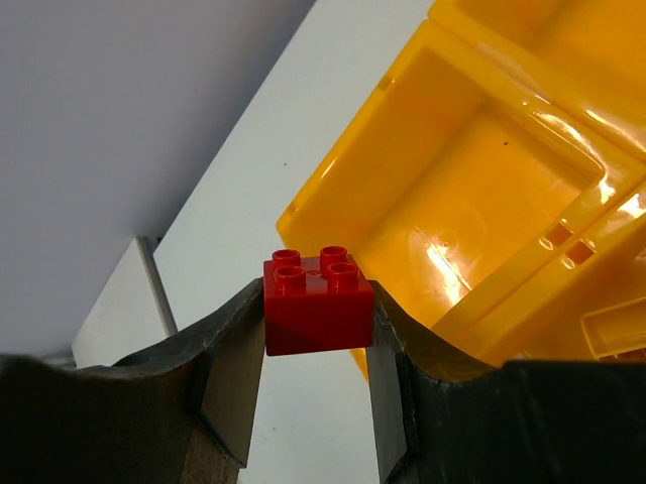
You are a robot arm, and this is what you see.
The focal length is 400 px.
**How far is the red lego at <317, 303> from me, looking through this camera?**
Maybe 0.114 meters.

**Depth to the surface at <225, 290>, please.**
I'd say 0.404 meters.

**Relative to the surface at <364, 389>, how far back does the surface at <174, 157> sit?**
About 0.174 meters further away.

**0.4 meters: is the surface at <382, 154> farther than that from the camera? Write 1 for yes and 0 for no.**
0

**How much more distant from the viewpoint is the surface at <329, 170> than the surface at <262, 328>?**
by 0.093 meters

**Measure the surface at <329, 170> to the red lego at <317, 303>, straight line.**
Roughly 0.121 meters.

